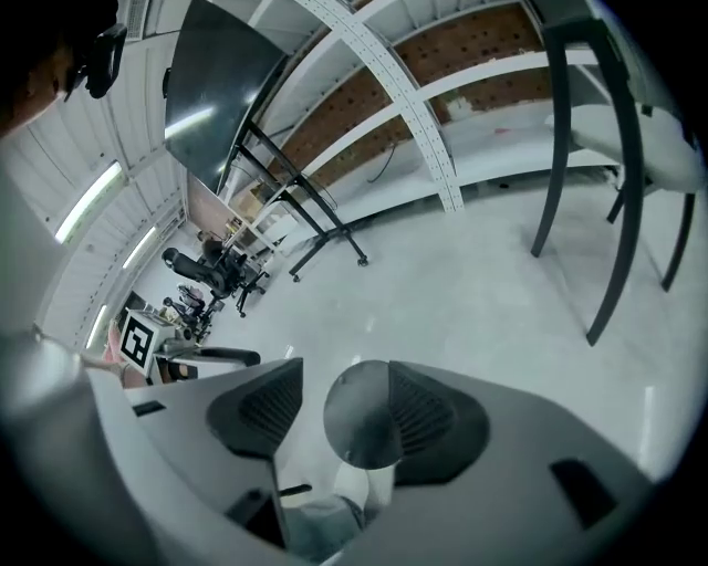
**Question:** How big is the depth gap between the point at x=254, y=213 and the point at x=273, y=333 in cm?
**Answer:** The point at x=254, y=213 is farther by 55.1 centimeters.

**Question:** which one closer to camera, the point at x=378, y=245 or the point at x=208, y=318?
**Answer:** Pretty sure it's the point at x=378, y=245.

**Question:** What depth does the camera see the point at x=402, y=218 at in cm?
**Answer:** The camera is 104.4 centimeters from the point at x=402, y=218.

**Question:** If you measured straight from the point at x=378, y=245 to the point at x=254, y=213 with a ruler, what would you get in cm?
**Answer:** My estimate is 152.7 centimeters.

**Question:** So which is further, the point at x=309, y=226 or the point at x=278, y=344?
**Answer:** The point at x=309, y=226 is farther.

